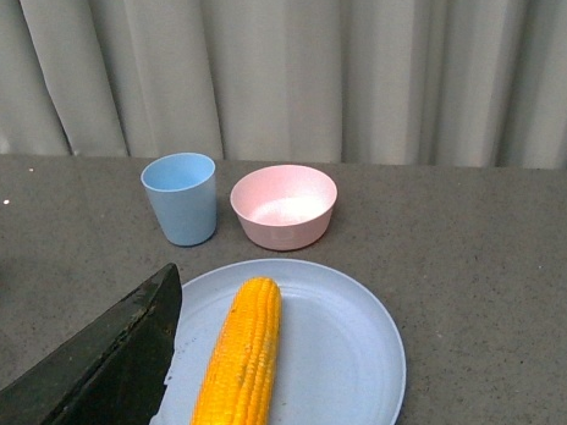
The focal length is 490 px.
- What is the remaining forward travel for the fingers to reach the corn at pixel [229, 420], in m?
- 0.113 m.
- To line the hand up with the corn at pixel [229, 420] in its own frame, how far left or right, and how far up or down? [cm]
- Left by 7.5 cm; down by 23.0 cm.
